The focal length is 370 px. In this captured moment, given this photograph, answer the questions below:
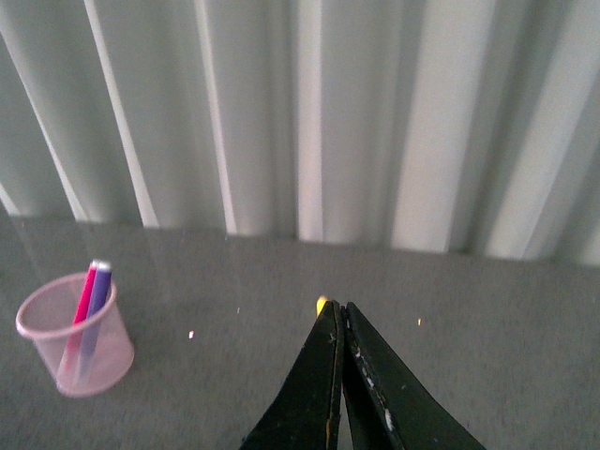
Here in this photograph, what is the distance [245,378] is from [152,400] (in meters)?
0.098

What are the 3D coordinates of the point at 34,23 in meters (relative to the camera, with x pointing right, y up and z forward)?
(-0.385, 0.298, 0.536)

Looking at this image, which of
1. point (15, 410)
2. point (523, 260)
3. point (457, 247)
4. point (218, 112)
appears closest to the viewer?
point (15, 410)

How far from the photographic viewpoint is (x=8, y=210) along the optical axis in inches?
29.04

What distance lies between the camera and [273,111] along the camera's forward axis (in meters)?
0.583

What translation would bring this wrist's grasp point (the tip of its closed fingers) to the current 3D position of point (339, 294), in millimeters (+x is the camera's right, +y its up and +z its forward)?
(48, -70, 430)

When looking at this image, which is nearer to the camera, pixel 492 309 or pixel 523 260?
pixel 492 309

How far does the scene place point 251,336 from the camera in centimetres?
46.4

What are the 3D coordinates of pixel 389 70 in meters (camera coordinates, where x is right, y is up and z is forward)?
(0.125, 0.223, 0.521)

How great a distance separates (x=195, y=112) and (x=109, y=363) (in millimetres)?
406

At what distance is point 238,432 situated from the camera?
1.173 ft

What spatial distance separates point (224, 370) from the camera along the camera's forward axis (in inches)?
16.54

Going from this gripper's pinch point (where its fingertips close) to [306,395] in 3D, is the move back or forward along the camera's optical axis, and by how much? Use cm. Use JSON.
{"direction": "back", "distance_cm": 3.4}

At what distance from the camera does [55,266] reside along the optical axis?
596 mm

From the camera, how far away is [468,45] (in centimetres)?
45.4

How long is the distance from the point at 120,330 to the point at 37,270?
295 millimetres

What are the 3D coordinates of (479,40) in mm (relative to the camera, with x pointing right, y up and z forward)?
(217, 229, 448)

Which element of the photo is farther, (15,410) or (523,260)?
(523,260)

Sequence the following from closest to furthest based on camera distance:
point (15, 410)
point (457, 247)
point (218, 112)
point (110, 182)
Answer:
point (15, 410)
point (218, 112)
point (457, 247)
point (110, 182)

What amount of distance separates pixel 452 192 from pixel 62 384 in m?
0.554

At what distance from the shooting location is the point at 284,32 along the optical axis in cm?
52.8

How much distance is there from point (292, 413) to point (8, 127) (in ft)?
2.657

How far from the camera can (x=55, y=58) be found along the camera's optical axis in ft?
1.860

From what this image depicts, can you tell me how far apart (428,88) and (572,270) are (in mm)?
358

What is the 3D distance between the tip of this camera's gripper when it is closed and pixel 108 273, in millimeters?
352

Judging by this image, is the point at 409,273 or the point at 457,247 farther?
the point at 457,247

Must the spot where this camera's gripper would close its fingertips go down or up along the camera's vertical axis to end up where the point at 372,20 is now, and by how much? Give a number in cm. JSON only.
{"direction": "up", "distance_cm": 29.2}
